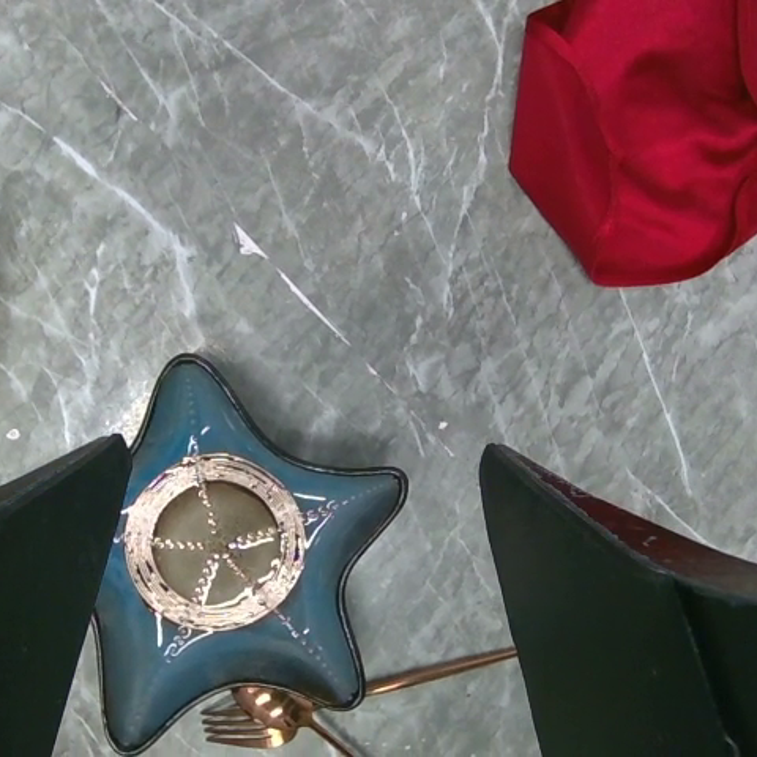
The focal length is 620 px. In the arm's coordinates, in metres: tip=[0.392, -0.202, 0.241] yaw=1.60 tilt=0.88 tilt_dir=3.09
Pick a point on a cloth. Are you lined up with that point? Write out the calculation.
Cloth: at (672, 122)
Spot straight below the gripper: (281, 410)
Error right in the image ≈ 0.242 m
Error up in the image ≈ 0.183 m
Image right, in the arm's axes = (cos(yaw), sin(yaw)) = (cos(1.60), sin(1.60)) = (-0.029, 1.000)
Image up, in the arm's axes = (-sin(yaw), cos(yaw)) = (-1.000, -0.029)
Move = error right * image right + error up * image up = 0.242 * (-0.029, 1.000) + 0.183 * (-1.000, -0.029) = (-0.190, 0.237) m
Target = tip + move = (0.392, -0.202) + (-0.190, 0.237) = (0.202, 0.035) m
Distance to move = sqrt((-0.190)^2 + 0.237^2) = 0.304 m
Lined up (within 0.02 m)? 0.304 >= 0.02, so no
